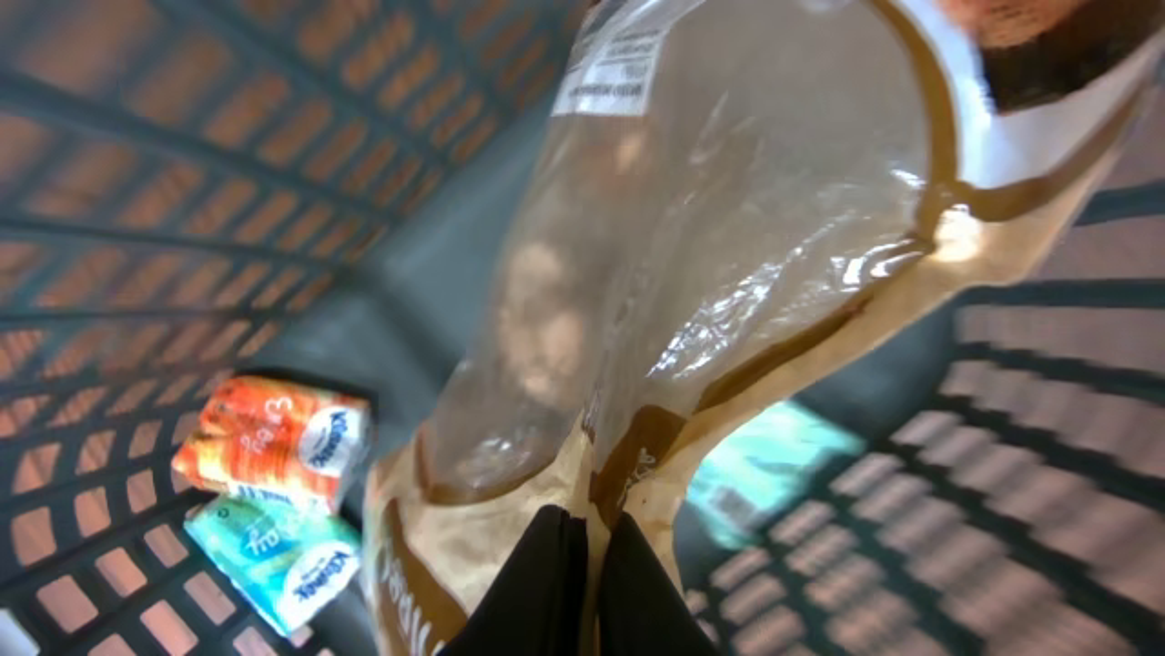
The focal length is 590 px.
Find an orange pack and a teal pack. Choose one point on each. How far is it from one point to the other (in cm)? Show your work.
Orange pack: at (273, 449), depth ≈ 27.5 cm
Teal pack: at (284, 553), depth ≈ 28.6 cm
Gap across the image ≈ 5.3 cm
Depth gap = 28.6 − 27.5 = 1.1 cm
Distance = √(gap across the image² + depth gap²) = √(5.3² + 1.1²) = 5.4 cm
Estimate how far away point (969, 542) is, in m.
0.202
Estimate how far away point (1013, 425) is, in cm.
22.4
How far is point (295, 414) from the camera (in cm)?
28.6
